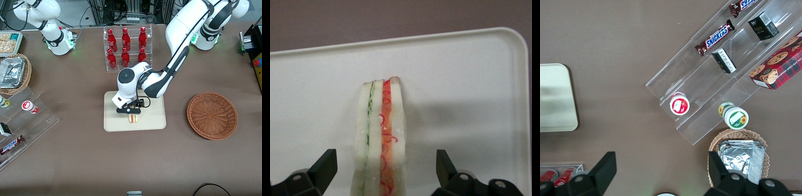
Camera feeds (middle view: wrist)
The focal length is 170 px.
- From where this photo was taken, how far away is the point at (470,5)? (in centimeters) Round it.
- about 21 centimeters
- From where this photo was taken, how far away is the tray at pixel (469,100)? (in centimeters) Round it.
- about 23 centimeters
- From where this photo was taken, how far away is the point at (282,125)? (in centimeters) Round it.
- about 23 centimeters
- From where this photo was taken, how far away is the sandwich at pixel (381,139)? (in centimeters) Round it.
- about 15 centimeters
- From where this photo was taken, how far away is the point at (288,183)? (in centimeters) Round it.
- about 10 centimeters
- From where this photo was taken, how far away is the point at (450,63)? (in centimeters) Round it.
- about 22 centimeters
